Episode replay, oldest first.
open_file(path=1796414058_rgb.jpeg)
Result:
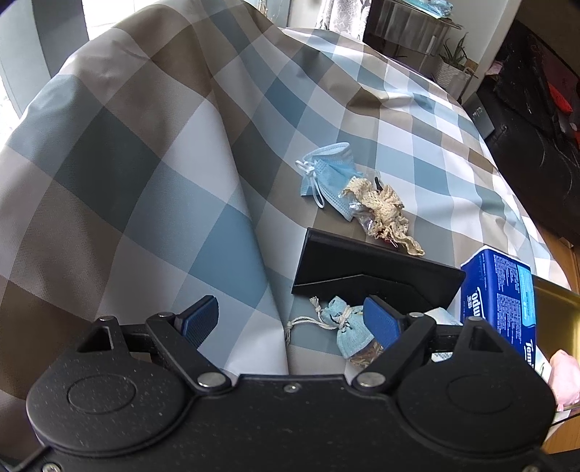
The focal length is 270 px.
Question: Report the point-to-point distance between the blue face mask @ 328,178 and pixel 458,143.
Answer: 32.1 cm.

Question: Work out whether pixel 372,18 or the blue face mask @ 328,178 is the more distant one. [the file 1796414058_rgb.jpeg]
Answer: Pixel 372,18.

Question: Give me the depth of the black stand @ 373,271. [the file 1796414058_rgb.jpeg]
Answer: 22.8 cm.

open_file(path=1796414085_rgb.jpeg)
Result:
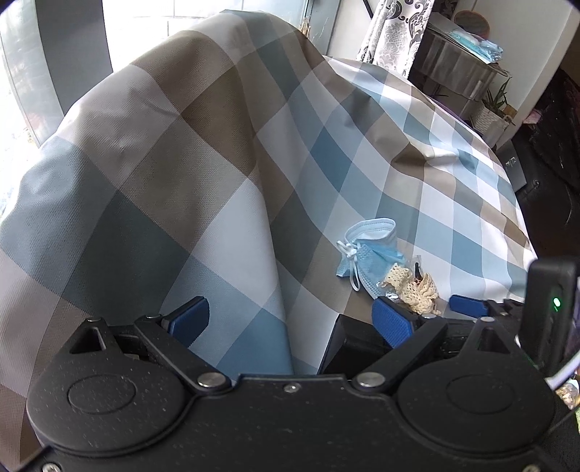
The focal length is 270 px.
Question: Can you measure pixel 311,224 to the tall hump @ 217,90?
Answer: 15.6 cm.

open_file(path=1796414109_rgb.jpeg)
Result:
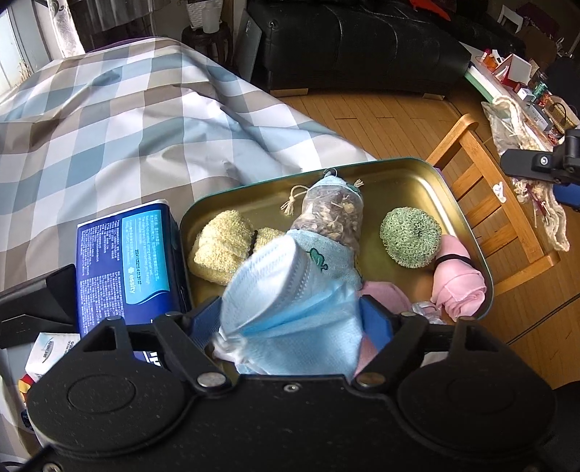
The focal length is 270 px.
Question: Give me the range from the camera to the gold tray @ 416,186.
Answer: 30.7 cm.

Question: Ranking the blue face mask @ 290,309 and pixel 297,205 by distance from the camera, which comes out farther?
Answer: Pixel 297,205.

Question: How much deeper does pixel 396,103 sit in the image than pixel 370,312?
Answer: 91.5 cm.

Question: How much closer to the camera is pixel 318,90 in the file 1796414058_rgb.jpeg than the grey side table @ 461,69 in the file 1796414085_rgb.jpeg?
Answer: 15.9 cm.

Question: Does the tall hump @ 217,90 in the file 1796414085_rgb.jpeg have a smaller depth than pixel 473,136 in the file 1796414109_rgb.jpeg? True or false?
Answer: True.

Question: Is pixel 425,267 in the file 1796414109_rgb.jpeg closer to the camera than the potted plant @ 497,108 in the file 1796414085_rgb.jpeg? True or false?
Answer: True.

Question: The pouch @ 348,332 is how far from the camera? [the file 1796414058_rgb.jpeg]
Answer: 20.3 cm.

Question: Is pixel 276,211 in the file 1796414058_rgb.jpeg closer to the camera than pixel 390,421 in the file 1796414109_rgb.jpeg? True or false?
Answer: False.

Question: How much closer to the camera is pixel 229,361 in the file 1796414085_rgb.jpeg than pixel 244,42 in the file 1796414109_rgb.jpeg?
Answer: 63.0 cm.

